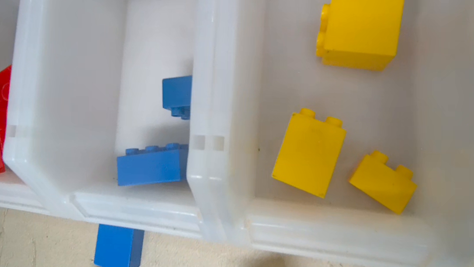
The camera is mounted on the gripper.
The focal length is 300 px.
### Without touching the camera, which way should the yellow block at (x=314, y=138) be moved sideways so that it's centred horizontally in the frame?
a) right
b) left
b

### I'm trying to figure out the layout here. Is the yellow brick at (x=390, y=186) on the left or the right of the yellow block at (x=314, y=138) in the photo?
a) right
b) left
a

### The yellow brick at (x=390, y=186) is the goal: which vertical direction on screen gets the yellow block at (x=314, y=138) there?
a) up
b) down
b

### Is the yellow block at (x=314, y=138) wider than a width of 7.1 cm?
a) Yes
b) No
b

